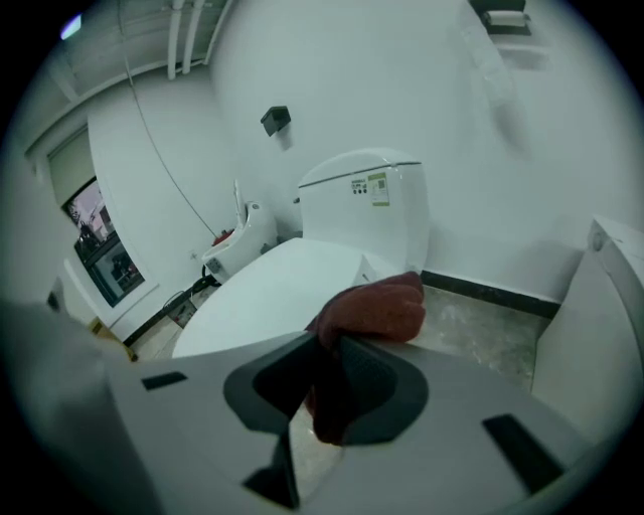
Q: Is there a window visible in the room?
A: Yes, a window is visible on the left side.
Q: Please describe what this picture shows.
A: A gripper holds a reddish-brown cloth in front of a white toilet in a room with white walls and a window on the left.
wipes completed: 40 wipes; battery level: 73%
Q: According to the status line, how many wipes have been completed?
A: 40 wipes
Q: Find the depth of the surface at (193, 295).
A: About 136.7 cm
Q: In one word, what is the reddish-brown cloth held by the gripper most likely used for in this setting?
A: Cleaning
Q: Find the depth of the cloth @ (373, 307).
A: About 9.8 cm
